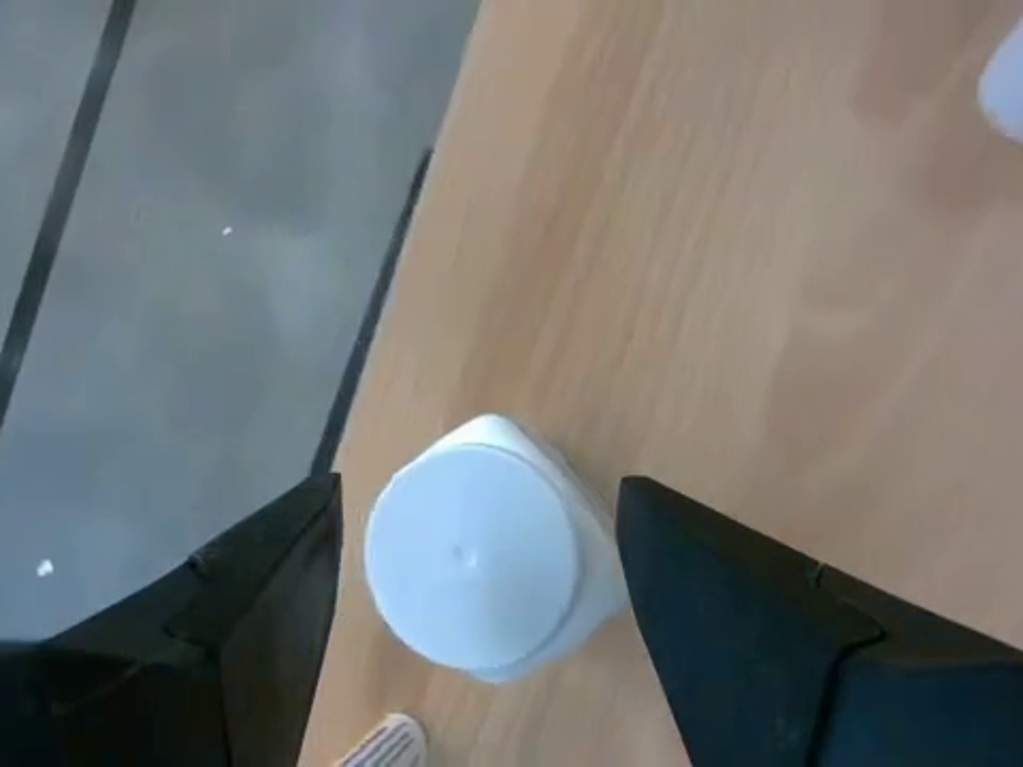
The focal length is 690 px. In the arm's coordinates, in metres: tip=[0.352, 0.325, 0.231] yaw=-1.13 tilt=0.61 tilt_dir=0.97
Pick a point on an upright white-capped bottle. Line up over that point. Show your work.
Upright white-capped bottle: pixel (469, 559)
Where the gripper would land: (511, 509)
Error right in the image: about -0.007 m
Error up in the image: about -0.009 m
Image right, in the arm's axes = (cos(yaw), sin(yaw)) = (cos(-1.13), sin(-1.13)) = (0.427, -0.904)
Image up, in the arm's axes = (-sin(yaw), cos(yaw)) = (0.904, 0.427)
Move = error right * image right + error up * image up = -0.007 * (0.427, -0.904) + (-0.009) * (0.904, 0.427) = (-0.011, 0.002) m
Target = tip + move = (0.352, 0.325) + (-0.011, 0.002) = (0.341, 0.327) m
Distance to move = sqrt((-0.011)^2 + 0.002^2) = 0.011 m
Lined up before the move (within 0.02 m)? 0.011 < 0.02, so yes
